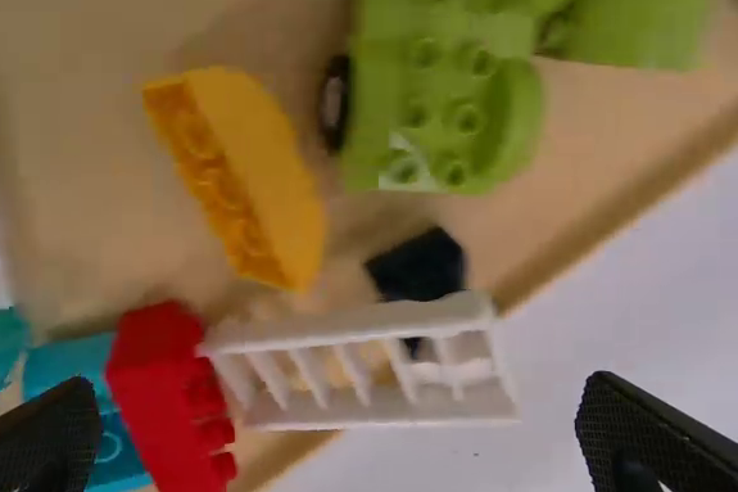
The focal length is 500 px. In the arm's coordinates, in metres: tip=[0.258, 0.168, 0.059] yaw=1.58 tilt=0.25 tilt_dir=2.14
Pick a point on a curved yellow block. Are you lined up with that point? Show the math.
Curved yellow block: at (229, 136)
Going straight down, the gripper lands at: (299, 278)
Offset right in the image ≈ -0.018 m
Offset up in the image ≈ 0.041 m
Image right, in the arm's axes = (cos(yaw), sin(yaw)) = (cos(1.58), sin(1.58)) = (-0.009, 1.000)
Image up, in the arm's axes = (-sin(yaw), cos(yaw)) = (-1.000, -0.009)
Move = offset right × image right + offset up × image up = -0.018 × (-0.009, 1.000) + 0.041 × (-1.000, -0.009) = (-0.041, -0.018) m
Target = tip + move = (0.258, 0.168) + (-0.041, -0.018) = (0.217, 0.150) m
Length of the move = √((-0.041)² + (-0.018)²) = 0.045 m
Lined up (within 0.02 m)? 0.045 ≥ 0.02, so no
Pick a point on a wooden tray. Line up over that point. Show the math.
Wooden tray: at (84, 5)
Going straight down, the gripper lands at: (299, 278)
Offset right in the image ≈ -0.055 m
Offset up in the image ≈ 0.076 m
Image right, in the arm's axes = (cos(yaw), sin(yaw)) = (cos(1.58), sin(1.58)) = (-0.009, 1.000)
Image up, in the arm's axes = (-sin(yaw), cos(yaw)) = (-1.000, -0.009)
Move = offset right × image right + offset up × image up = -0.055 × (-0.009, 1.000) + 0.076 × (-1.000, -0.009) = (-0.076, -0.056) m
Target = tip + move = (0.258, 0.168) + (-0.076, -0.056) = (0.182, 0.112) m
Length of the move = √((-0.076)² + (-0.056)²) = 0.094 m
Lined up before moving (within 0.02 m)? 0.094 ≥ 0.02, so no
